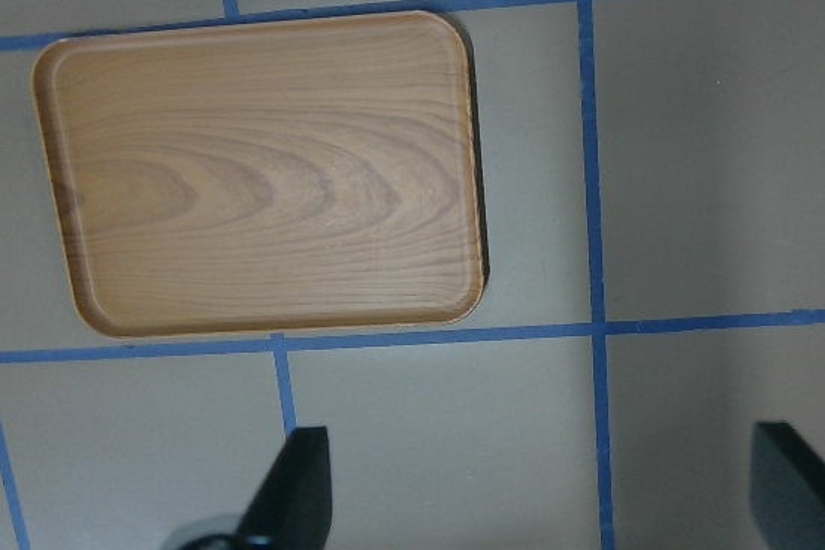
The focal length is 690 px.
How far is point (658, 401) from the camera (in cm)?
52.7
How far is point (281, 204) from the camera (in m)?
0.508
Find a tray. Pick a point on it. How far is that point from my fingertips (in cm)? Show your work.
Where the fingertips would meet: at (536, 442), depth ~ 16.0 cm
Tray: at (254, 175), depth ~ 50.5 cm
Forward = object depth - fingertip depth = 50.5 - 16.0 = 34.5 cm
Right of the fingertips ~ -17.8 cm
Down from the fingertips ~ -7.1 cm
Total distance = sqrt(forward**2 + right**2 + down**2) = sqrt(34.5**2 + (-17.8)**2 + (-7.1)**2) = 39.5 cm
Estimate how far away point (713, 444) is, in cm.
53.2
